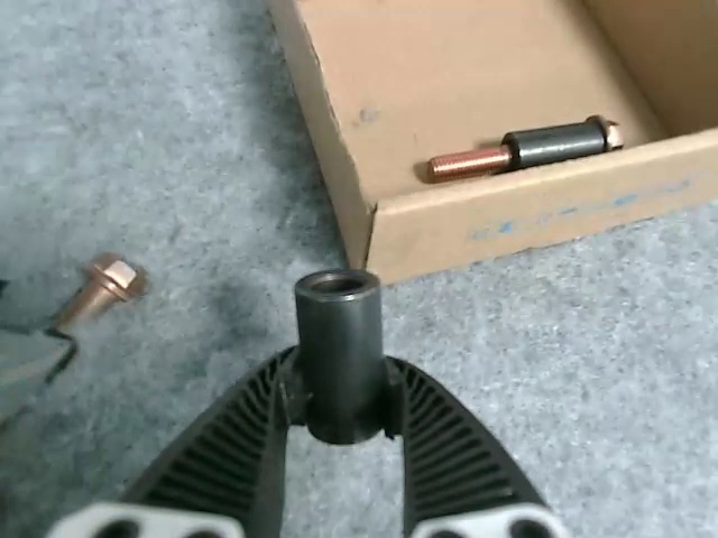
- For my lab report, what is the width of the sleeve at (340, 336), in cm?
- 1.9 cm
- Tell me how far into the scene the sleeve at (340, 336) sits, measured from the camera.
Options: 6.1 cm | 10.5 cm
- 10.5 cm
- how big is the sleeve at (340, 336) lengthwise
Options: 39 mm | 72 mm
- 39 mm
